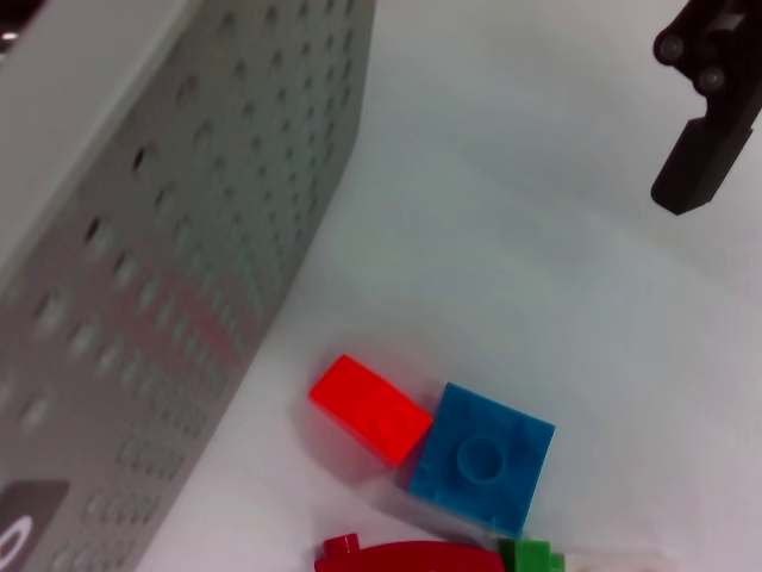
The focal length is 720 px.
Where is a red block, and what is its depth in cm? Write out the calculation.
Pixel: (366, 404)
Opposite edges: (325, 373), (415, 443)
Apparent size = sqrt((415 - 325)**2 + (443 - 373)**2) = 114 px
Real size ~ 3.2 cm
Distance from the camera = focal length * real size / apparent size = 720 * 3.2 / 114 = 20.2 cm
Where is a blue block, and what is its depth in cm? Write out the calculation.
Pixel: (480, 465)
Opposite edges: (427, 439), (537, 481)
Apparent size = sqrt((537 - 427)**2 + (481 - 439)**2) = 118 px
Real size ~ 3.2 cm
Distance from the camera = focal length * real size / apparent size = 720 * 3.2 / 118 = 19.5 cm
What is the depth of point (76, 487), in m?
0.112
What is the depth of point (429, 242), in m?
0.226
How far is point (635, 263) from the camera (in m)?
0.227
